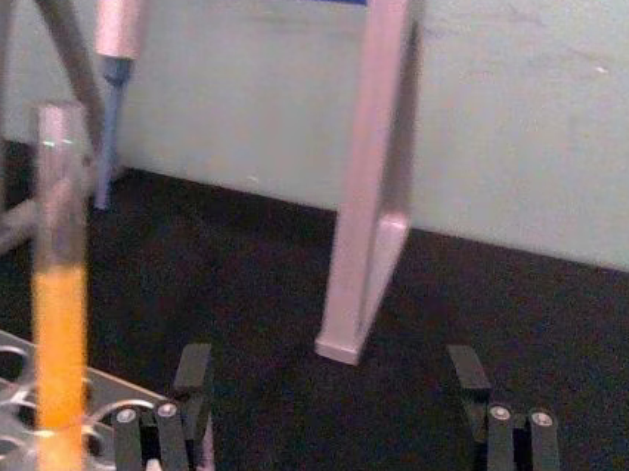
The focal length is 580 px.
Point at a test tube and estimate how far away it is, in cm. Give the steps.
Position in the image: (61, 120)
Opposite edges: (34, 315), (84, 315)
Size in pixels = 84 - 34 = 50 px
Real size ≈ 1.9 cm
Depth = focal length · real size / size in pixels = 580 · 1.9 / 50 = 22.0 cm
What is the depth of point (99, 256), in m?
0.442
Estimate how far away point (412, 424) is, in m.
0.315
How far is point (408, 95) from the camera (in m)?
0.387
